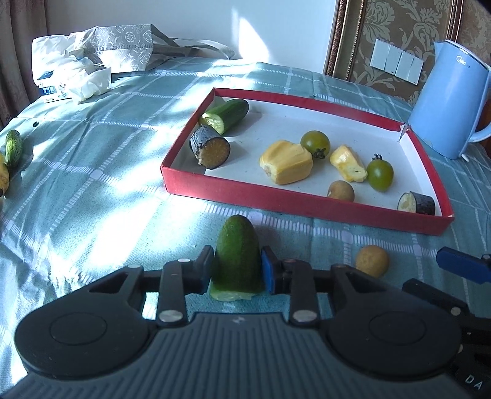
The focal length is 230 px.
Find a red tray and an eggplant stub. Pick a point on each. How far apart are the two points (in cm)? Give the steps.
Red tray: pixel (367, 132), depth: about 30.6 cm
Eggplant stub: pixel (210, 149), depth: about 22.1 cm
Offset in the image plane: about 23.5 cm
Depth offset = 30.6 - 22.1 = 8.5 cm
Total distance = sqrt(offset in the image plane^2 + depth offset^2) = sqrt(23.5^2 + 8.5^2) = 25.0 cm
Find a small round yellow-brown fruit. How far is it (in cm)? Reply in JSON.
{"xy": [372, 258], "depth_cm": 15.4}
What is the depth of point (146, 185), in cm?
22.0
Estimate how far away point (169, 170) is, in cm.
18.9
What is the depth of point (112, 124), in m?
0.295
